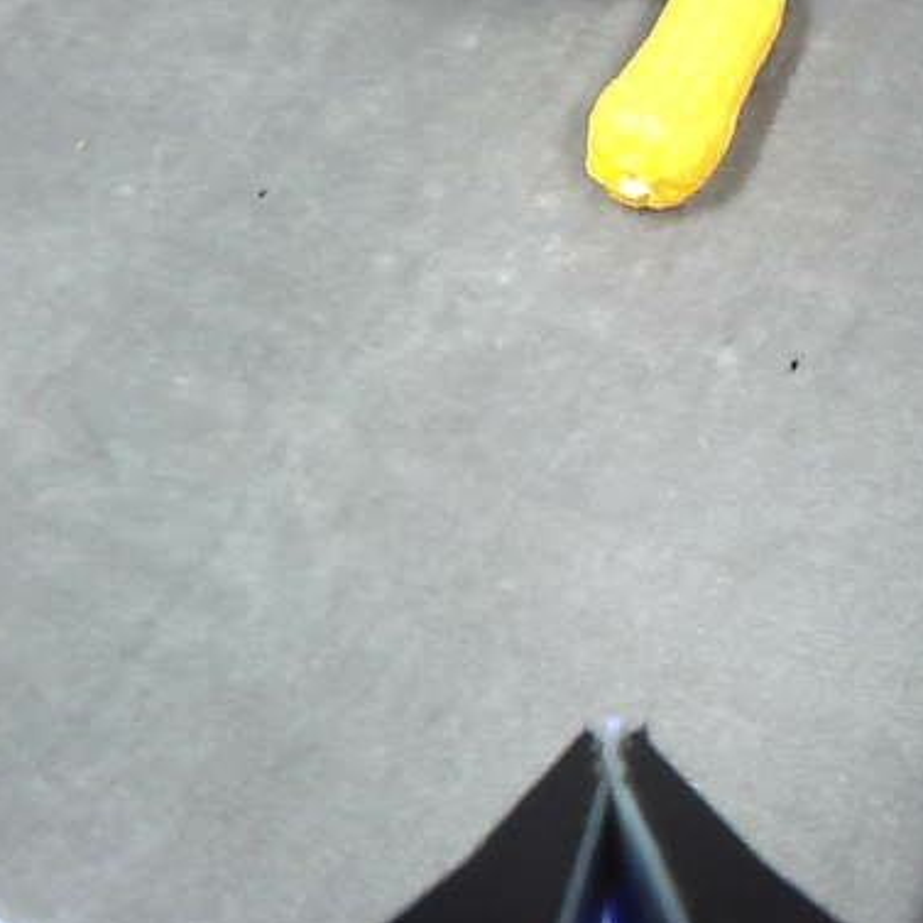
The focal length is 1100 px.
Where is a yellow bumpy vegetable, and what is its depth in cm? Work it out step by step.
Location: (662, 123)
Endpoints: (639, 49), (742, 100)
Size in the image = sqrt((742 - 639)^2 + (100 - 49)^2) = 115 px
Real size ≈ 3.9 cm
Distance from the camera = focal length * real size / size in the image = 1100 * 3.9 / 115 = 37.3 cm
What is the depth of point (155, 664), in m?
0.333
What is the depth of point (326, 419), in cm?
36.7
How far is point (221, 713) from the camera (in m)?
0.325
